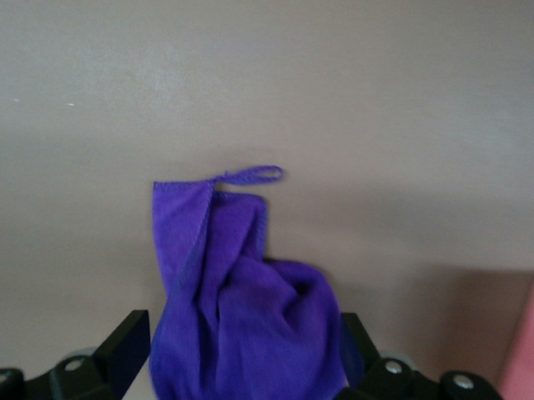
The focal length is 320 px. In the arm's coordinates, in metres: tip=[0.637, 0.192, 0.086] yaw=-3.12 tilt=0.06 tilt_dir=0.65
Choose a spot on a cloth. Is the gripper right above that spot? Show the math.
Cloth: at (243, 283)
Going straight down, the gripper lands at: (257, 272)
Gap right in the image ~ -0.009 m
Gap up in the image ~ -0.007 m
Image right, in the arm's axes = (cos(yaw), sin(yaw)) = (cos(-3.12), sin(-3.12)) = (-1.000, -0.022)
Image up, in the arm's axes = (-sin(yaw), cos(yaw)) = (0.022, -1.000)
Move = gap right * image right + gap up * image up = -0.009 * (-1.000, -0.022) + (-0.007) * (0.022, -1.000) = (0.009, 0.007) m
Target = tip + move = (0.637, 0.192) + (0.009, 0.007) = (0.646, 0.199) m
Length of the move = sqrt(0.009**2 + 0.007**2) = 0.011 m
Lined up (within 0.02 m)? 0.011 < 0.02, so yes
